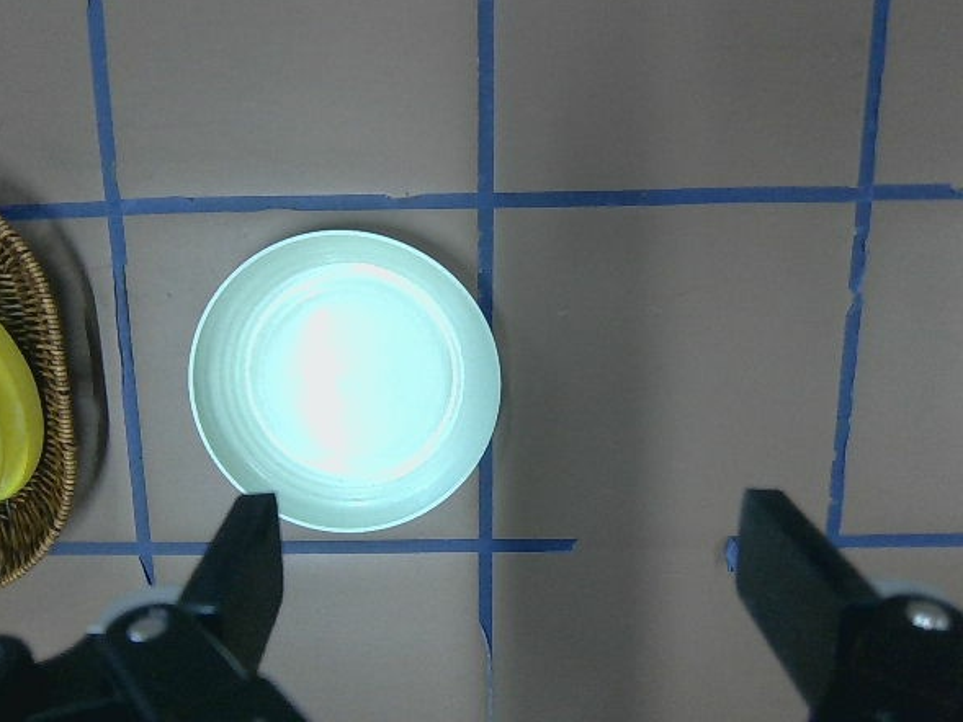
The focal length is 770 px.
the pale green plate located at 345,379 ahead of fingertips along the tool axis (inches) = 13.0
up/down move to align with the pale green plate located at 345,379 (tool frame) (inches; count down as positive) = 2.6
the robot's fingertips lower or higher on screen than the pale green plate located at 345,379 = lower
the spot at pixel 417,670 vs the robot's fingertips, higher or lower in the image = lower
